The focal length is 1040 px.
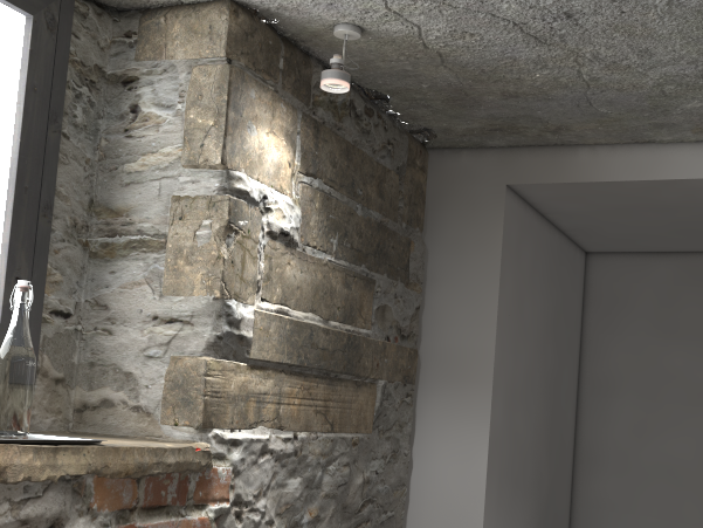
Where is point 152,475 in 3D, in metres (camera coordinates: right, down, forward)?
(-0.43, 0.45, 2.23)

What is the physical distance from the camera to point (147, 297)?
255 centimetres

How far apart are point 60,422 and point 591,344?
9.52ft

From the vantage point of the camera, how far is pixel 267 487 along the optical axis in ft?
8.82

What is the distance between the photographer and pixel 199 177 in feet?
8.40

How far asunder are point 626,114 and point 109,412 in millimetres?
1776

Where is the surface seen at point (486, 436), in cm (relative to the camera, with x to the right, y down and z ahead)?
(47, 59, 354)

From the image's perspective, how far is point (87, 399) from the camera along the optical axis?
2.57 metres

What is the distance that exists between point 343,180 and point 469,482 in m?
1.17

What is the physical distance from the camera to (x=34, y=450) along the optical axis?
6.22 feet

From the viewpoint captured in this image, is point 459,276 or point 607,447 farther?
point 607,447

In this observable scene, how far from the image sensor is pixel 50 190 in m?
2.51

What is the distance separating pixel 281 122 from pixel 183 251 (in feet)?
1.51

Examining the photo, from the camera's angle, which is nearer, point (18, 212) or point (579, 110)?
point (18, 212)

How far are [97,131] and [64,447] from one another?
0.98 m

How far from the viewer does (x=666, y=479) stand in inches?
179

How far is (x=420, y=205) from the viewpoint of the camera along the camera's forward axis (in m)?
3.68

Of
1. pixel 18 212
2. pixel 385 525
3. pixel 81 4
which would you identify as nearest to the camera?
pixel 18 212

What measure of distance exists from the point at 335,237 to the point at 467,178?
841mm

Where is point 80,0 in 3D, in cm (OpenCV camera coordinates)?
(-66, -64, 263)

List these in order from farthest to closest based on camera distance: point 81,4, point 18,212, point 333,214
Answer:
point 333,214 > point 81,4 > point 18,212

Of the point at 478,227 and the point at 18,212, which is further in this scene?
the point at 478,227

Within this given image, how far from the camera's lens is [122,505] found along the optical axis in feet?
7.03
